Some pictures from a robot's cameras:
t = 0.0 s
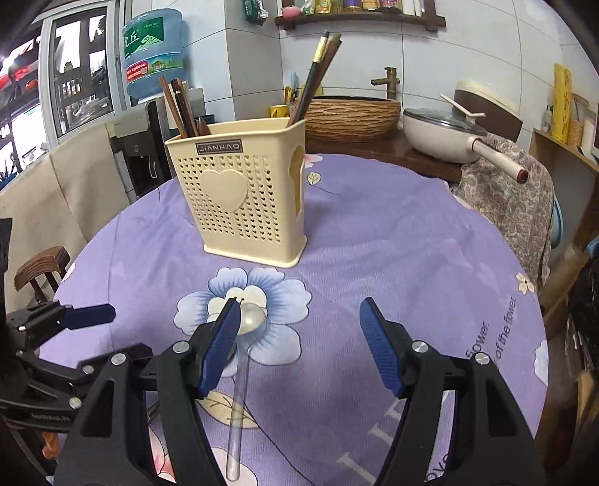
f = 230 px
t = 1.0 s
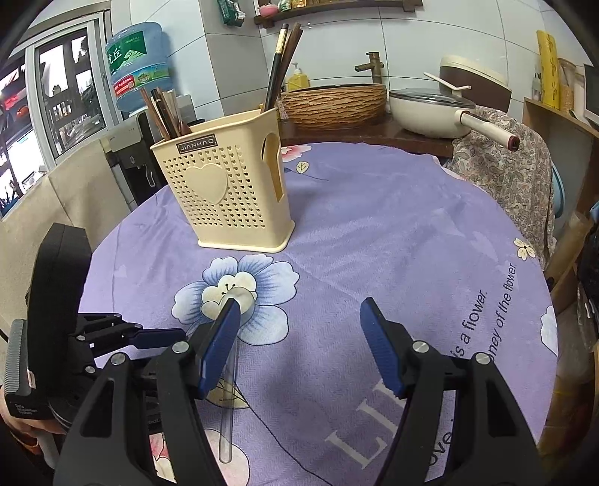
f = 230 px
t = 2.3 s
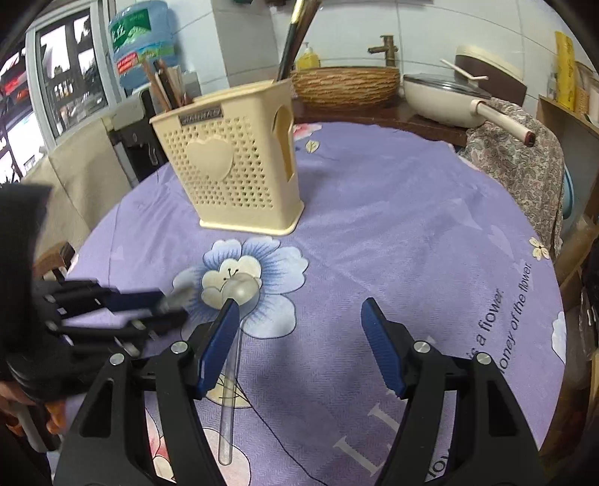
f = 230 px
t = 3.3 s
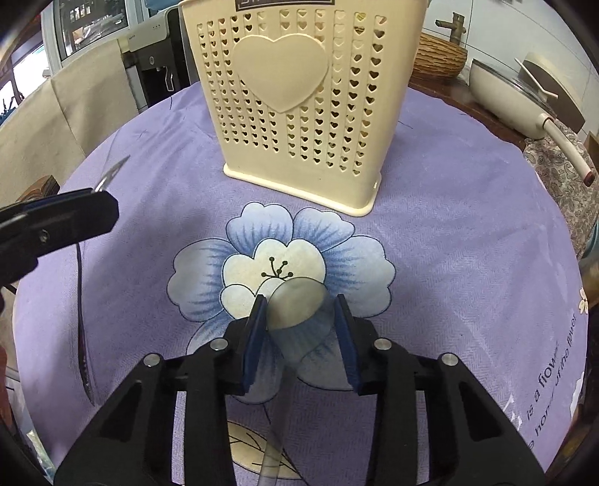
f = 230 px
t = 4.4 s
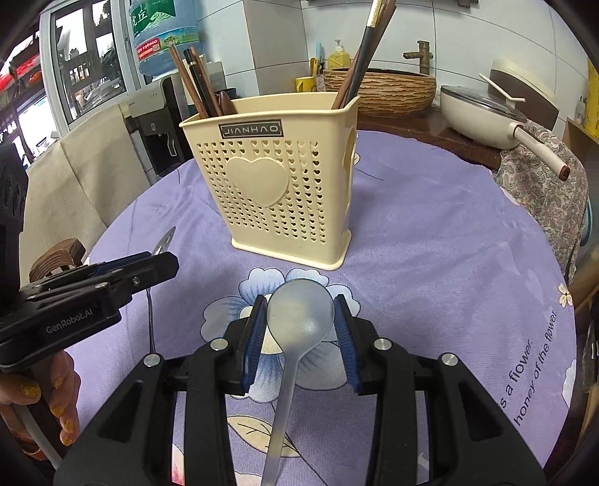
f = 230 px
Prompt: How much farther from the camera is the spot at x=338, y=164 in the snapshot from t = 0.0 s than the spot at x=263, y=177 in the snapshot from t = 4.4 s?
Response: 33.4 centimetres

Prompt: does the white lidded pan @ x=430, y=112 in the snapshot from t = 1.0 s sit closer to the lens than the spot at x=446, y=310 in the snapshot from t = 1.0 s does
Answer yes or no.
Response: no

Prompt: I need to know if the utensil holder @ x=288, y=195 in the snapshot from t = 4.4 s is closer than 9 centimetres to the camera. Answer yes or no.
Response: no

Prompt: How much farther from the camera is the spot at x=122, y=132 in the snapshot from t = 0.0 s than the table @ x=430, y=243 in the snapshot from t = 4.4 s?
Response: 44.0 centimetres

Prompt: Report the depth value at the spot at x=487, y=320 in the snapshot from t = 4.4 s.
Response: around 15.2 centimetres

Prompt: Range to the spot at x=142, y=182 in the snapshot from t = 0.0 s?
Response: around 85.7 centimetres

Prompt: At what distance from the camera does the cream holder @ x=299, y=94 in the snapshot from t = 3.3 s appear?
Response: around 10.7 centimetres

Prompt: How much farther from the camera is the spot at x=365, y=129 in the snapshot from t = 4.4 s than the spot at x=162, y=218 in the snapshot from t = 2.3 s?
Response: 24.3 centimetres

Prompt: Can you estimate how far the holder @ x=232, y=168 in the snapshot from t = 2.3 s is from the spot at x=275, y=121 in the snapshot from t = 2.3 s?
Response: around 6.1 centimetres

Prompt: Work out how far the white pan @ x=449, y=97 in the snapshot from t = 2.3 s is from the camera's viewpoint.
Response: around 39.9 centimetres

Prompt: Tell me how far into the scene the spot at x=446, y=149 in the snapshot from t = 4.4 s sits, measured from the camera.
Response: around 47.1 centimetres

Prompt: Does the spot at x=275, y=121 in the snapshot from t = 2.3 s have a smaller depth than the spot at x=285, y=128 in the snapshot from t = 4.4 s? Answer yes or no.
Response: no

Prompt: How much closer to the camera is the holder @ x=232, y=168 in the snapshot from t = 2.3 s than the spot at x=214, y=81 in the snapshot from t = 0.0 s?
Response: 50.5 centimetres

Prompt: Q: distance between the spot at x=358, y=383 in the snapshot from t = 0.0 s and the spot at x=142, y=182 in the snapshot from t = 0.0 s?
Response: around 111.2 centimetres

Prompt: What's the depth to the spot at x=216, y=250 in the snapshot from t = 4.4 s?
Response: around 26.8 centimetres

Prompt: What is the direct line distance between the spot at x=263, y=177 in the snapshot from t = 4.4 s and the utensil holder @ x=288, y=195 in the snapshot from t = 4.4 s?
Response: around 2.4 centimetres

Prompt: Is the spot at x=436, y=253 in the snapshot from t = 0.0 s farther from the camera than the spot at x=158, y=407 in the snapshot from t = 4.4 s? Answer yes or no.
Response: yes

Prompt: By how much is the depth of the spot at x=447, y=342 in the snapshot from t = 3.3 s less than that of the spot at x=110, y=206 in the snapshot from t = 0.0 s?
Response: 68.7 centimetres

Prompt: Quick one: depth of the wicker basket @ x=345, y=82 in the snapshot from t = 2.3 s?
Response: around 53.6 centimetres

